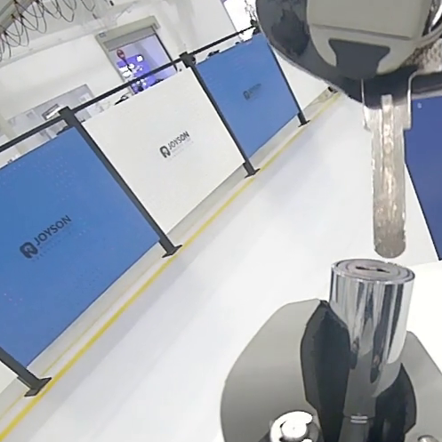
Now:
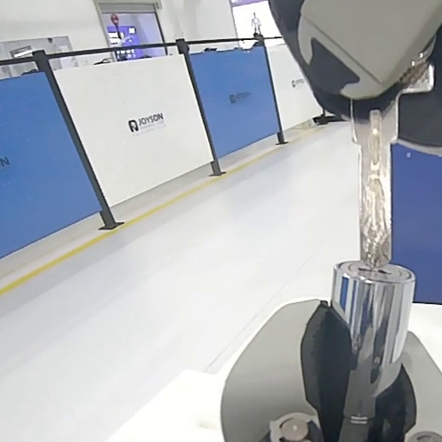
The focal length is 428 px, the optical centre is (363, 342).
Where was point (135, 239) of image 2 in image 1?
[195, 258]
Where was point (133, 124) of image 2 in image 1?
[165, 150]
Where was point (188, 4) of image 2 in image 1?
[182, 14]
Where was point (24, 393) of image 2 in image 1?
[138, 419]
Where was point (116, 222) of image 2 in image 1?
[175, 247]
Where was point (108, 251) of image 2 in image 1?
[175, 275]
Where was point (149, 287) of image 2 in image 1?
[218, 298]
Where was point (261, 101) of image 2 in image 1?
[274, 88]
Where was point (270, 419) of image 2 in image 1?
moved
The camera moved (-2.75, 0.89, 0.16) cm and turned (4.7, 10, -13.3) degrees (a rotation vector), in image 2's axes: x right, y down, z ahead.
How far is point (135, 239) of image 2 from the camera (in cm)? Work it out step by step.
Match in image 1: (195, 258)
Lens distortion: small
Without the rotation = (195, 258) rotated by (-4.7, -10, 13.3) degrees = (128, 241)
Shift in x = 128 - 135 = -7 px, too small to triangulate
Depth ≈ 302.2 cm
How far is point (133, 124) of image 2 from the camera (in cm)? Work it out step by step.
Match in image 1: (165, 150)
Lens distortion: too large to triangulate
Depth ≈ 350.2 cm
